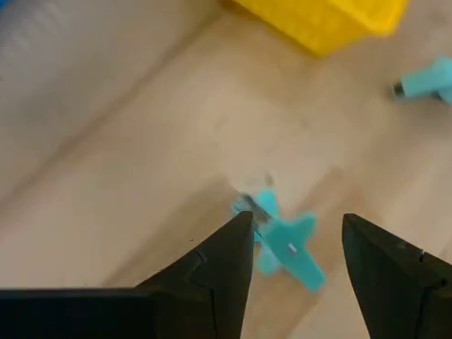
- Tell me how far the end effector's fingertips are from the yellow bin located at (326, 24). Use cm.
- 9.0 cm
